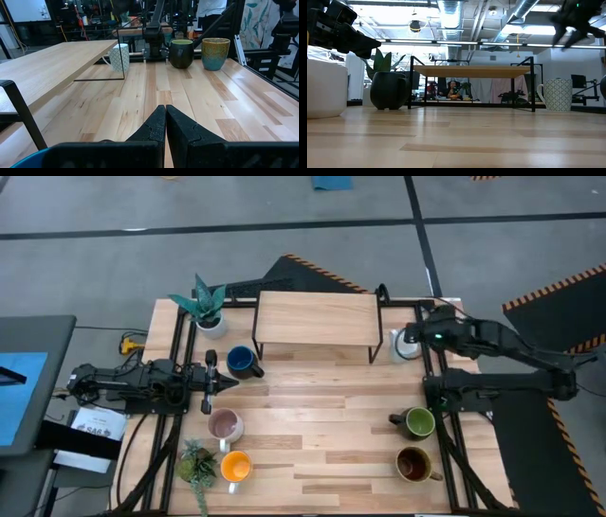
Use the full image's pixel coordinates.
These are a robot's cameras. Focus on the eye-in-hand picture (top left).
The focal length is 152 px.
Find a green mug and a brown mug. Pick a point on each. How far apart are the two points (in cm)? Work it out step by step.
Green mug: at (181, 53), depth ≈ 62.0 cm
Brown mug: at (215, 53), depth ≈ 57.5 cm
Difference in the image plane ≈ 12.2 cm
Depth difference = 62.0 − 57.5 = 4.5 cm
Straight-line distance = √(difference in the image plane² + depth difference²) = √(12.2² + 4.5²) = 13.0 cm
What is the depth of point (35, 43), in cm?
394.4
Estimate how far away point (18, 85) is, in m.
0.22
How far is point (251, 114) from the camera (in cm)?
36.5
